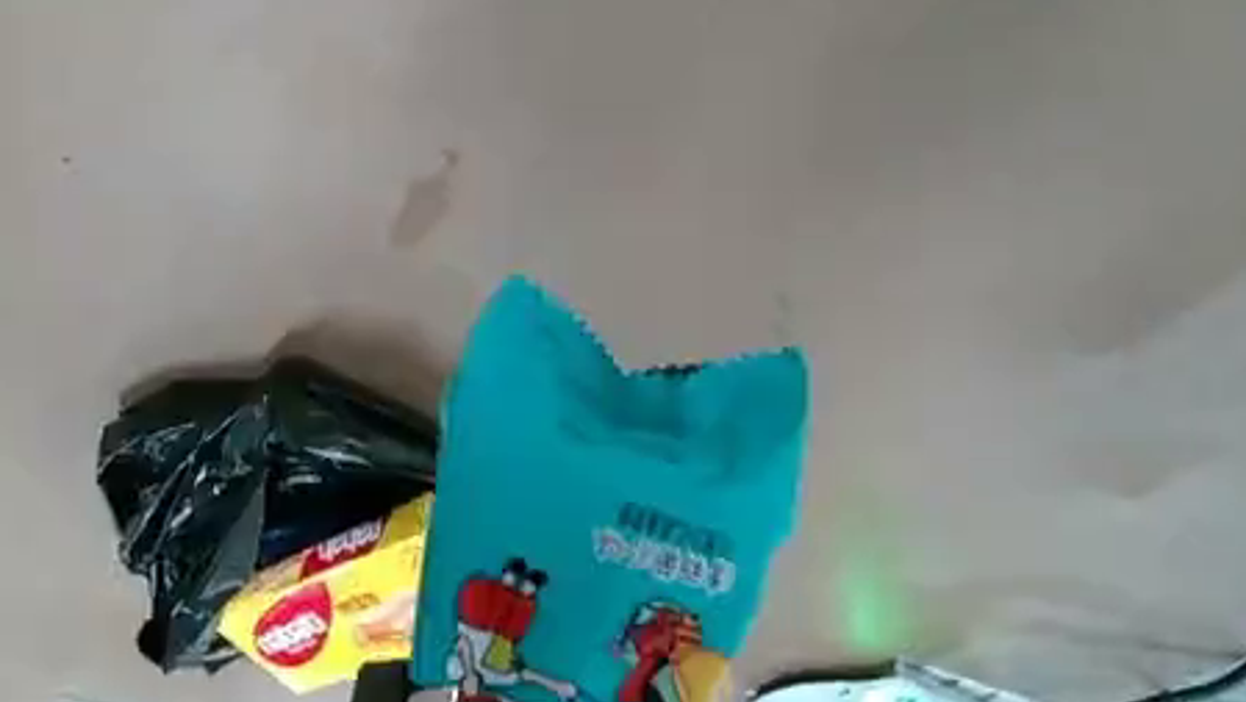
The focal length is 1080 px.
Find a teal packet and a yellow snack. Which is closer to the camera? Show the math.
Teal packet: pixel (611, 517), depth ≈ 13.6 cm
Yellow snack: pixel (328, 609), depth ≈ 72.3 cm
Compare the depths: 13.6 < 72.3
Closer: teal packet
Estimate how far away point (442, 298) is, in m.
0.617
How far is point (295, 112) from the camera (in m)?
0.533
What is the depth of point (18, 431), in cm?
76.4
